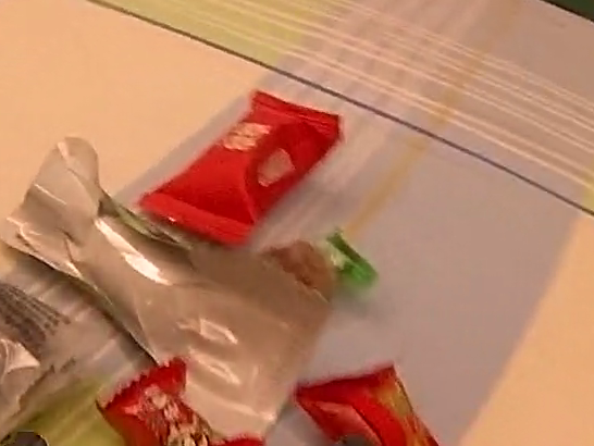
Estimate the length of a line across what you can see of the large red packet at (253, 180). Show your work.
Actual size ≈ 3.0 cm
Edge pixels: (216, 140), (276, 205)
Size in pixels = sqrt((276 - 216)^2 + (205 - 140)^2) = 88 px
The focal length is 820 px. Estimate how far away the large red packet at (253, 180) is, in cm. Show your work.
Distance from the camera = focal length * actual size / size in pixels = 820 * 3.0 / 88 = 28.0 cm
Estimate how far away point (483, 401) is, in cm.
23.4
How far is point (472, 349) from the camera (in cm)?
24.8
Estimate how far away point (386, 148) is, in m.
0.32
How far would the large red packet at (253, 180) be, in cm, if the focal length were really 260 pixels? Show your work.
Distance from the camera = focal length * actual size / size in pixels = 260 * 3.0 / 88 = 8.9 cm
